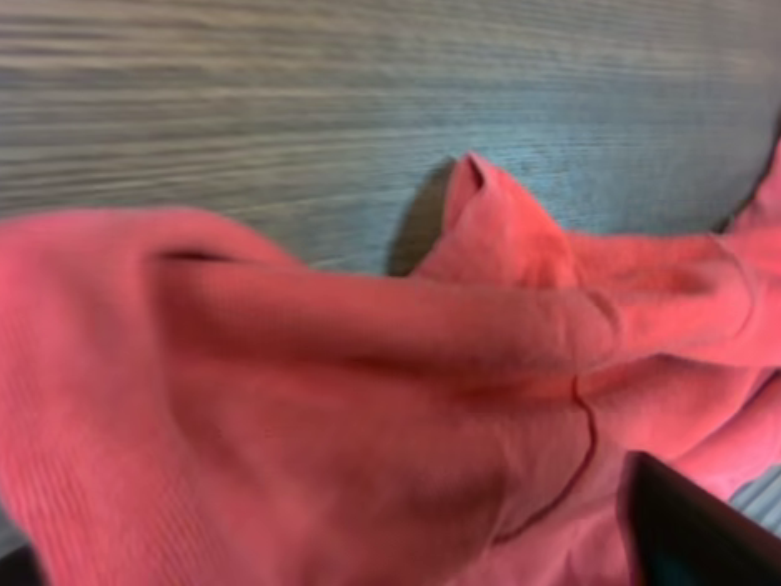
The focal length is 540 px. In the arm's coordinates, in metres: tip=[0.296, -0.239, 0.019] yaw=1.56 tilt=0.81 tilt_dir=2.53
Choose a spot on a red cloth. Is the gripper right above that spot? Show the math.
Red cloth: pixel (253, 420)
Spot straight below the gripper: (355, 463)
Offset right in the image ≈ -0.022 m
Offset up in the image ≈ 0.009 m
Image right, in the arm's axes = (cos(yaw), sin(yaw)) = (cos(1.56), sin(1.56)) = (0.011, 1.000)
Image up, in the arm's axes = (-sin(yaw), cos(yaw)) = (-1.000, 0.011)
Move = offset right × image right + offset up × image up = -0.022 × (0.011, 1.000) + 0.009 × (-1.000, 0.011) = (-0.009, -0.022) m
Goal = tip + move = (0.296, -0.239) + (-0.009, -0.022) = (0.287, -0.261) m
Length of the move = √((-0.009)² + (-0.022)²) = 0.024 m
Lined up (within 0.02 m)? 0.024 ≥ 0.02, so no
